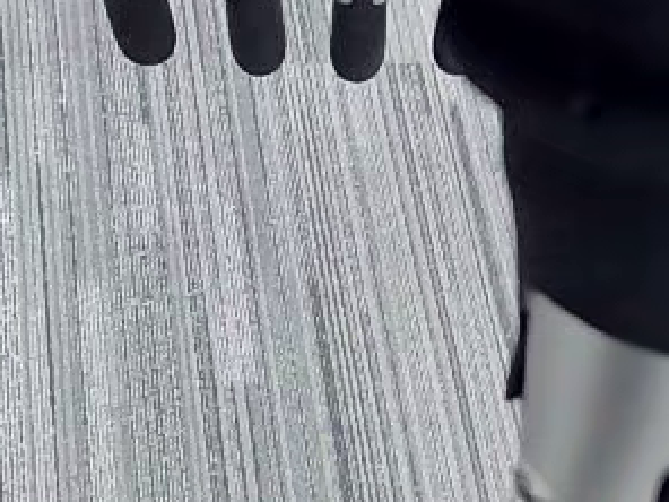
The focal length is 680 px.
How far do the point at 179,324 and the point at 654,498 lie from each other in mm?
548

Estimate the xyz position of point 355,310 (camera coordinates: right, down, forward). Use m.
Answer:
(0.021, 0.055, 0.650)

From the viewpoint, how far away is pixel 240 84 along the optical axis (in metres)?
0.66

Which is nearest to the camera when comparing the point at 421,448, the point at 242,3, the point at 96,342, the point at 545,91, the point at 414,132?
the point at 545,91

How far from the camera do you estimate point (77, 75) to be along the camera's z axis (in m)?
0.61

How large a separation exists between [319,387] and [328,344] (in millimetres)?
39

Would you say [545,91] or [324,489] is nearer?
[545,91]

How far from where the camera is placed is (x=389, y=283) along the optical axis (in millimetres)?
671

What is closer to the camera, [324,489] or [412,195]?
[324,489]

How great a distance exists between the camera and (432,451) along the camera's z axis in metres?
0.65

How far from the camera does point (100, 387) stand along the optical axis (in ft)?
1.84

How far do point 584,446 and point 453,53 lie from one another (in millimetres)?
39

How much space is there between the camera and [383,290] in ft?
2.18

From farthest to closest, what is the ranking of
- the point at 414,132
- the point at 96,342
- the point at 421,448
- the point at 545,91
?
the point at 414,132 → the point at 421,448 → the point at 96,342 → the point at 545,91

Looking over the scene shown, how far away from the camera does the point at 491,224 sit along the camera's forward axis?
738 mm

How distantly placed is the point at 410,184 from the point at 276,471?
12.03 inches

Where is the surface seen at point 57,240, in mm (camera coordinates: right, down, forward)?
(-230, -10, 575)

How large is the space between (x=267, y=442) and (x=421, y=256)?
0.23 meters

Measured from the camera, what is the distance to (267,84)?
674 mm

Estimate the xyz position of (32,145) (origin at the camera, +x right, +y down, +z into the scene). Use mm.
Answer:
(-258, -91, 584)

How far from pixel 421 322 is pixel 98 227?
12.28 inches

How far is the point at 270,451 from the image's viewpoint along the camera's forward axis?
1.946 feet

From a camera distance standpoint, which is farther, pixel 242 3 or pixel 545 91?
pixel 242 3
